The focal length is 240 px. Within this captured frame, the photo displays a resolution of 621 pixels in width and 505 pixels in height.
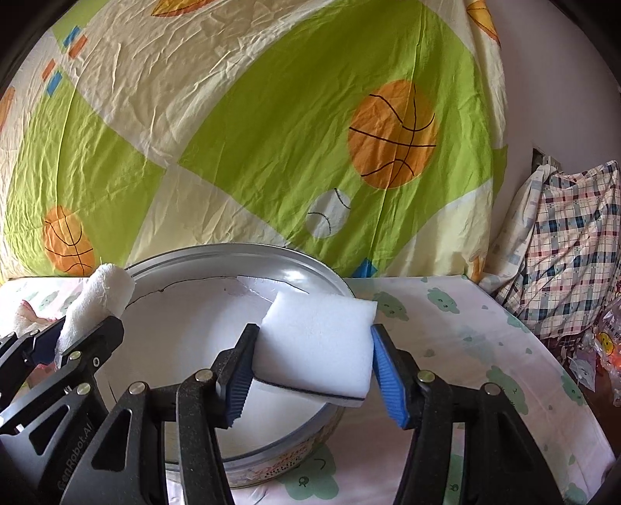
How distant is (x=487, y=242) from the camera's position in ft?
1.052

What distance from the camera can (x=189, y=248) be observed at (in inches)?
11.02

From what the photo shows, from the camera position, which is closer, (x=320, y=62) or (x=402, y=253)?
(x=320, y=62)

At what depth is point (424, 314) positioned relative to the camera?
0.284m

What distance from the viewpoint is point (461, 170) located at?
0.287m

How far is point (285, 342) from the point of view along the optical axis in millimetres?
108

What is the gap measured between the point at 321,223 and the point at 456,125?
260mm

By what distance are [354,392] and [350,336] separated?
0.090 ft

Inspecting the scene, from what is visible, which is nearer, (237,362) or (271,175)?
(237,362)

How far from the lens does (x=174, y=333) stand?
0.219m

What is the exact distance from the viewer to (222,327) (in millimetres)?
242

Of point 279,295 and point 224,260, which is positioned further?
point 224,260

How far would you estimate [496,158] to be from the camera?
10.68 inches

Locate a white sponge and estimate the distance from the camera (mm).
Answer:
(314, 341), 108 mm

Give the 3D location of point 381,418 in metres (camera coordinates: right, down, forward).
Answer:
(0.054, 0.120, 0.157)

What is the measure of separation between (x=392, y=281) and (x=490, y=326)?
169 millimetres

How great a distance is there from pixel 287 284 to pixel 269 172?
14.7 centimetres

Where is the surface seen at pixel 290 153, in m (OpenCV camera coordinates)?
(-0.029, -0.145, 0.280)
